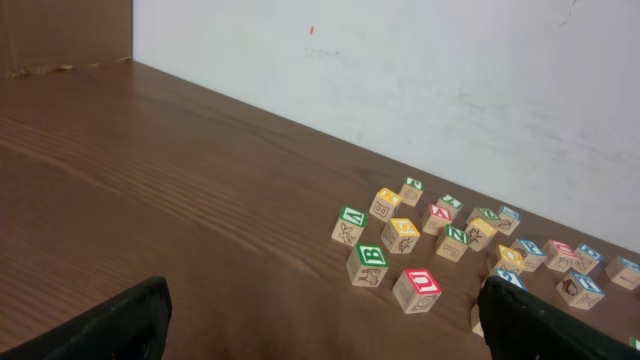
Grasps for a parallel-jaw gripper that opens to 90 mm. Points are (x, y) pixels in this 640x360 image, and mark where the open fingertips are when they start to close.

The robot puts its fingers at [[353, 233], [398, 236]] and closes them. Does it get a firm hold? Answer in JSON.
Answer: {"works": false, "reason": "finger_hits_object"}

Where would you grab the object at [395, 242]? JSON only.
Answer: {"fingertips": [[373, 240], [418, 243]]}

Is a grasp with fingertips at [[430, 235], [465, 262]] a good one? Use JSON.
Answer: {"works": true}

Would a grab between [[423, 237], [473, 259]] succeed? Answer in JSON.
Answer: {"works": true}

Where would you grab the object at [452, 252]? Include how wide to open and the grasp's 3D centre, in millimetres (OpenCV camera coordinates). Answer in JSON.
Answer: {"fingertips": [[428, 238], [468, 257]], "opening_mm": 53, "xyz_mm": [161, 86, 413]}

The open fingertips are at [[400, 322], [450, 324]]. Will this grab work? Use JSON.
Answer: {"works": false, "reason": "slips"}

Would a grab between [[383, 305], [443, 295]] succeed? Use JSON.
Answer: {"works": true}

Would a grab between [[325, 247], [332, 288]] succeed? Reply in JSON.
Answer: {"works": false, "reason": "misses"}

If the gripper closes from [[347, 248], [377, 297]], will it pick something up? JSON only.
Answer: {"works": true}

